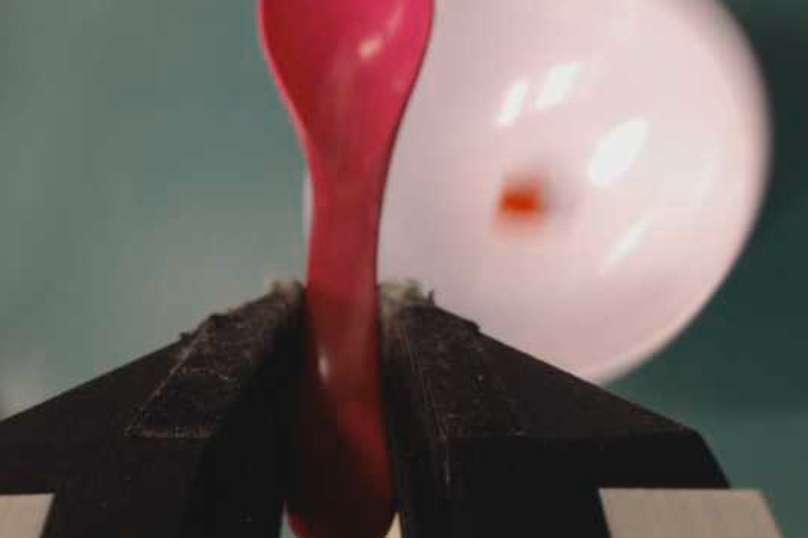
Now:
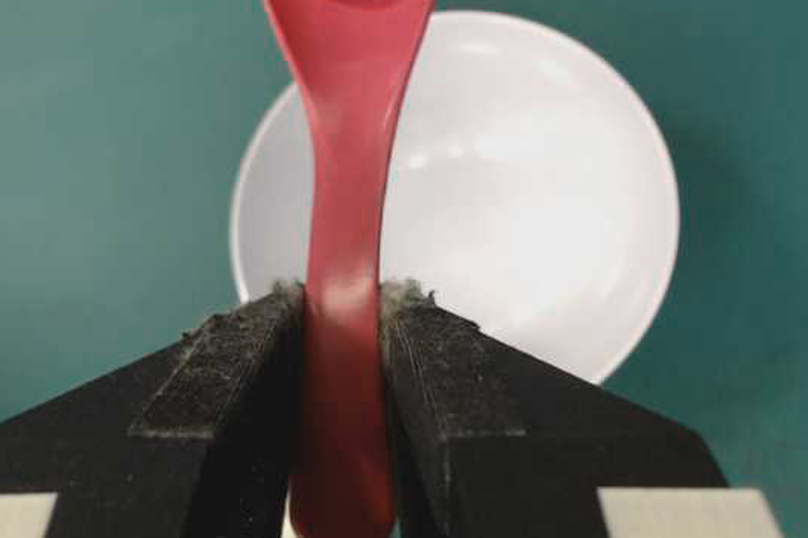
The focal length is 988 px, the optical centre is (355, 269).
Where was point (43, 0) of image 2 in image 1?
[160, 4]
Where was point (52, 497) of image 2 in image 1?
on the gripper
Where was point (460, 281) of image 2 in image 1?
[579, 200]
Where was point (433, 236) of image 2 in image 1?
[545, 157]
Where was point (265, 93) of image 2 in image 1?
hidden
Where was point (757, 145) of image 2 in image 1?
out of view
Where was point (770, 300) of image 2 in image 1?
out of view
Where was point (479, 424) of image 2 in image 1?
on the gripper
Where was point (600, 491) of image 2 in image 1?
on the gripper
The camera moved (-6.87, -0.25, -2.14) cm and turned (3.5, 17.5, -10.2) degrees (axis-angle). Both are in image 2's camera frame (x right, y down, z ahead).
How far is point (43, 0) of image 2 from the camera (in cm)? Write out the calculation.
Match in image 1: (160, 4)
Lens distortion: small
Without the rotation = (160, 4) rotated by (-3.5, -17.5, 10.2) degrees = (-125, -18)
Parallax in x = -125 - 43 = -168 px
Pixels from centre = -125 - 355 = -480 px
Depth = (focal length * move right - pixels from centre * move ahead) / parallax = (988 * (-6.87) - (-480) * (-2.14)) / (-168) = (-6787.56 - 1027.2) / (-168) = -7814.76 / (-168) = 46.5 cm
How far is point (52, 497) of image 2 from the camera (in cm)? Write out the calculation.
Match in image 1: it moves with the camera, so can't triangulate
Depth: about 7.7 cm
